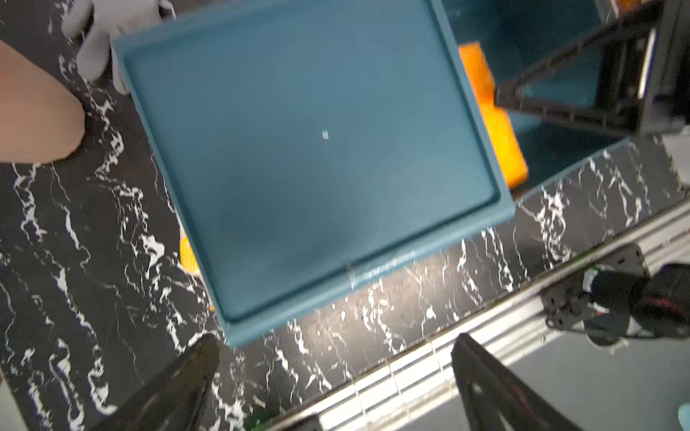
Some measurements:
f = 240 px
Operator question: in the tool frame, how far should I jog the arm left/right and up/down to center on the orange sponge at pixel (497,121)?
Right 13.1 cm and up 6.0 cm.

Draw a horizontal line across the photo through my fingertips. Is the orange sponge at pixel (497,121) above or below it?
Above.

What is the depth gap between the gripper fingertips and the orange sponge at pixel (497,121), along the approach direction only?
14.3 cm.

